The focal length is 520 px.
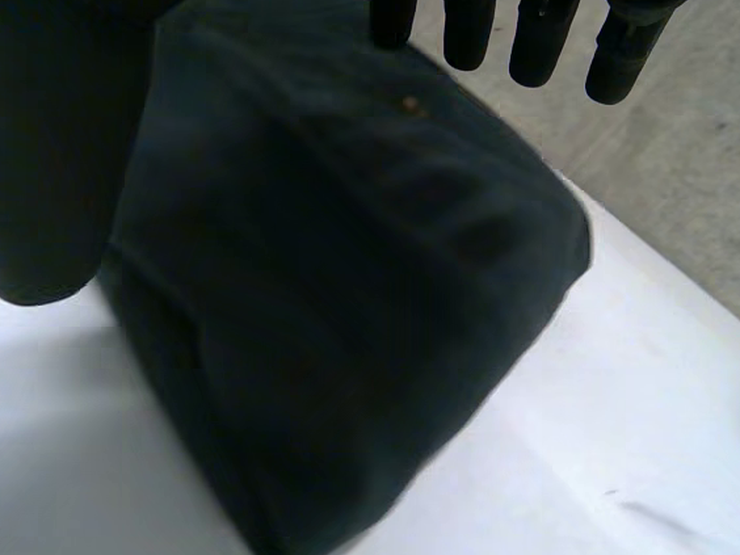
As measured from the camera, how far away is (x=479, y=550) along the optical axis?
152 millimetres

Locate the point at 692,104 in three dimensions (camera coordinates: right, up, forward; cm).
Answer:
(38.2, 20.5, 60.0)

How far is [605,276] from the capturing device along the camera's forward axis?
42.1 centimetres

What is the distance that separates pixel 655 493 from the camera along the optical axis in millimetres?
222

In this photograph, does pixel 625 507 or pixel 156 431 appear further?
pixel 625 507

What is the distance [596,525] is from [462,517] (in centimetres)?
6.3

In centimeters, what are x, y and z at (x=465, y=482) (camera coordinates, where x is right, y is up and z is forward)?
(3.1, -6.6, 16.9)

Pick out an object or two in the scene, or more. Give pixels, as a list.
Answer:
- dark garment (349, 290)

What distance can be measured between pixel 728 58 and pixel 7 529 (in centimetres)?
73.4

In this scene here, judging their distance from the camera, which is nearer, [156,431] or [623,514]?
[156,431]

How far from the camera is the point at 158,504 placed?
124mm

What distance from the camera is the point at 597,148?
670 mm

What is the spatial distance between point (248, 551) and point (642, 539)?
0.151 meters

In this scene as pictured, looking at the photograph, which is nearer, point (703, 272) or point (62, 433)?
point (62, 433)

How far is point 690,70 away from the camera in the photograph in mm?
595

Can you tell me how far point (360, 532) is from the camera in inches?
5.40

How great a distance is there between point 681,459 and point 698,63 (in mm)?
529

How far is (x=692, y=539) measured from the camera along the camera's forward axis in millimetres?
211
